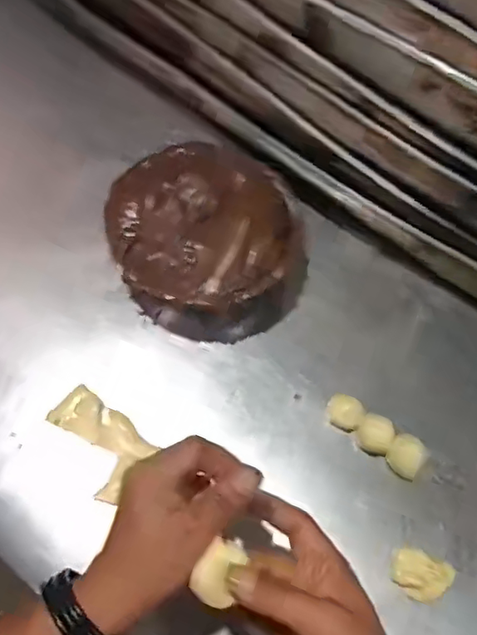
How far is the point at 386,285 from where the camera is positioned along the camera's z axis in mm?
578

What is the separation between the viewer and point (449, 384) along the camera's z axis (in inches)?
21.62

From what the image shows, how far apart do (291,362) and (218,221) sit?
0.495 ft

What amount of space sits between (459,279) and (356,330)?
0.11 metres

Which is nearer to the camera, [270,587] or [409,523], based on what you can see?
[270,587]

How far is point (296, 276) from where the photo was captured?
57.2 cm

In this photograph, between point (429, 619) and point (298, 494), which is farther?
point (298, 494)

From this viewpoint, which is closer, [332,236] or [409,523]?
[409,523]

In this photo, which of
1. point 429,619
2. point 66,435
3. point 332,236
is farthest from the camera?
point 332,236

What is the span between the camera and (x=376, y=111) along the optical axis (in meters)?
0.50

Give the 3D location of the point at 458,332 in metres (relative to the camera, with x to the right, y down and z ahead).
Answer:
(0.210, 0.015, 0.556)

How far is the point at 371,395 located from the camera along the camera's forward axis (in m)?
0.55

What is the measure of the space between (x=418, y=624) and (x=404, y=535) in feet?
0.23

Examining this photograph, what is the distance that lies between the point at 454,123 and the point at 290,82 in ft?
0.56

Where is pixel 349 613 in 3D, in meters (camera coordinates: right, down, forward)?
(0.060, 0.160, 0.303)

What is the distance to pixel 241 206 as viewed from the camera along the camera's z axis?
20.73 inches

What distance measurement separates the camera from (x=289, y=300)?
1.879 ft

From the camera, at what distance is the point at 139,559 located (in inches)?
12.90

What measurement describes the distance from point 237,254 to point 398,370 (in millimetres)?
195

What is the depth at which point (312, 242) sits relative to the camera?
575 mm

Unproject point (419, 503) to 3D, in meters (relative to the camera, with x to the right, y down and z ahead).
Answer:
(0.157, 0.162, 0.494)

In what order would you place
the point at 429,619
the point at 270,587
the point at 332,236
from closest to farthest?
the point at 270,587 < the point at 429,619 < the point at 332,236

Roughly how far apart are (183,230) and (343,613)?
1.133 ft
